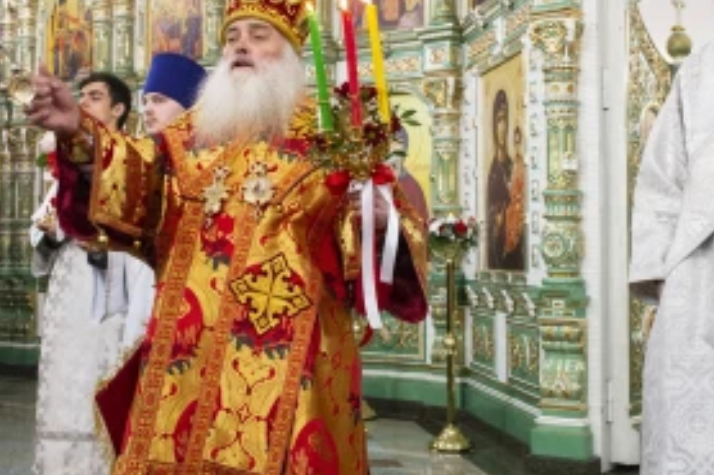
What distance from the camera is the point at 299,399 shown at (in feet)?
9.30

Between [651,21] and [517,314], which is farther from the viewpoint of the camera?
[651,21]

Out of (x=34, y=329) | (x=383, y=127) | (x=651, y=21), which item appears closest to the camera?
(x=383, y=127)

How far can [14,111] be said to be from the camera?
12.8 m

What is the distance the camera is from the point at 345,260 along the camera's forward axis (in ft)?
9.77

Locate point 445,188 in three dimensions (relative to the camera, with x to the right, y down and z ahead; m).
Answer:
(0.77, -0.43, 9.36)

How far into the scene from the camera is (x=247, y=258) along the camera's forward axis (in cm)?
296

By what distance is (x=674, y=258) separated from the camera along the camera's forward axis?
8.64ft

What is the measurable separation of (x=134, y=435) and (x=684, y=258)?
1500 millimetres

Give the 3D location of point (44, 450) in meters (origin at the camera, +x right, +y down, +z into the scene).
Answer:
(-1.53, 1.04, 5.18)

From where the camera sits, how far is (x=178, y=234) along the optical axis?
3.09 m

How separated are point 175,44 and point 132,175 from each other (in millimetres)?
8752

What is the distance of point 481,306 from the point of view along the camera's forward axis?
8.69 meters

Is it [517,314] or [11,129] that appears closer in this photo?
[517,314]

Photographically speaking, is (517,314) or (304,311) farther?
(517,314)

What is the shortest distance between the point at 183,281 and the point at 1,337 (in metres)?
10.8

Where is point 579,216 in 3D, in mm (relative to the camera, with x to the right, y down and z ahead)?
(1455, -138, 7102)

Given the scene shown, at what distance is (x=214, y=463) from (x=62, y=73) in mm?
10406

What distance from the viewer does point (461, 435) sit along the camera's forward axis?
26.1 feet

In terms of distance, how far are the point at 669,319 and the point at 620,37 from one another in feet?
16.4

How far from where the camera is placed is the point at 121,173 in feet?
9.71

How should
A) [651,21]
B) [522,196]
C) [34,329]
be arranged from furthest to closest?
[34,329] → [651,21] → [522,196]

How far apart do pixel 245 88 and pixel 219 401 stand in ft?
3.04
